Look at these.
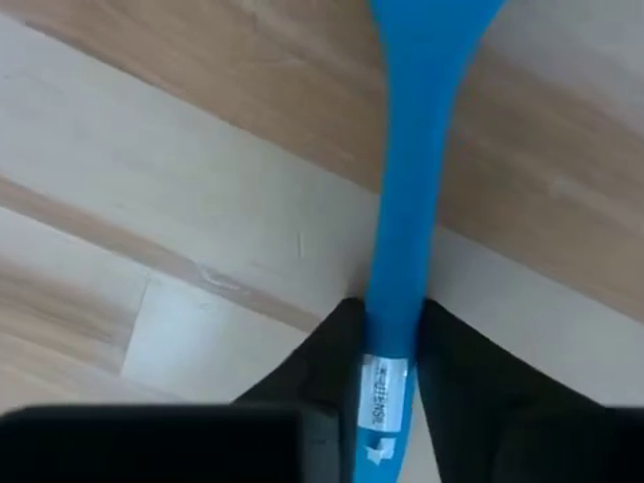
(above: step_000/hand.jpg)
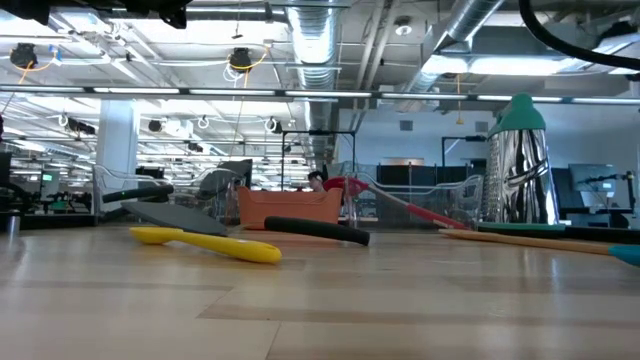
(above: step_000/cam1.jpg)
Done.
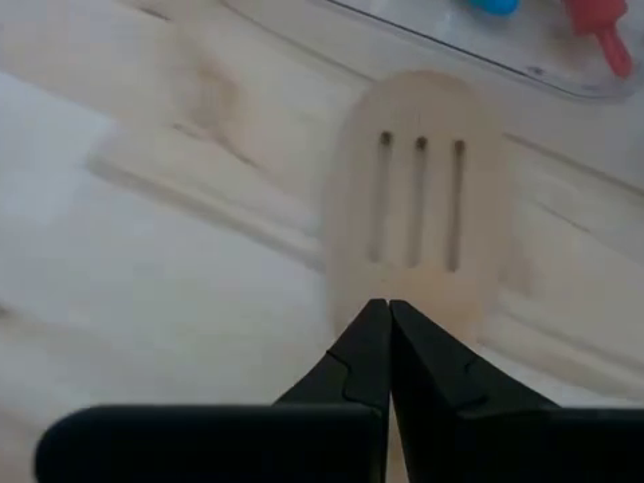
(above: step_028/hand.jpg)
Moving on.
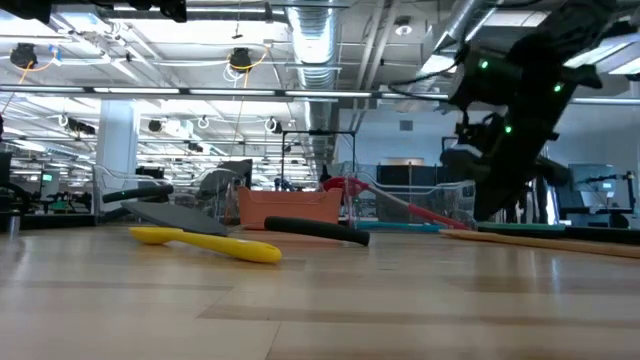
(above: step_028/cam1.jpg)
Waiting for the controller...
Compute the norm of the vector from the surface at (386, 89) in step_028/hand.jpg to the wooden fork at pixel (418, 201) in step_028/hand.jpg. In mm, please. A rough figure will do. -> About 44 mm apart.
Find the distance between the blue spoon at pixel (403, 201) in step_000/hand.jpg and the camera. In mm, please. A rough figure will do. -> I'd estimate 86 mm.
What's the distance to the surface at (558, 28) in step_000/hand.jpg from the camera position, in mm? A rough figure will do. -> 74 mm or so.
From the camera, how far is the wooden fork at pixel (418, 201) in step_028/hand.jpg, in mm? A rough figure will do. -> I'd say 144 mm.
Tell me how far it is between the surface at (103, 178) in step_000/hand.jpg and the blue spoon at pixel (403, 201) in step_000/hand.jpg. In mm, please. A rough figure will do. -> Best guess: 67 mm.
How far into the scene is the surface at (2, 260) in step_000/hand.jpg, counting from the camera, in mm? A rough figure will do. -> Roughly 117 mm.
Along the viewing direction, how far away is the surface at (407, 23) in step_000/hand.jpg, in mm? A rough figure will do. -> Close to 73 mm.
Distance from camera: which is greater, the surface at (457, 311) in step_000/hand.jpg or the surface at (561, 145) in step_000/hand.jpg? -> Probably the surface at (457, 311) in step_000/hand.jpg.
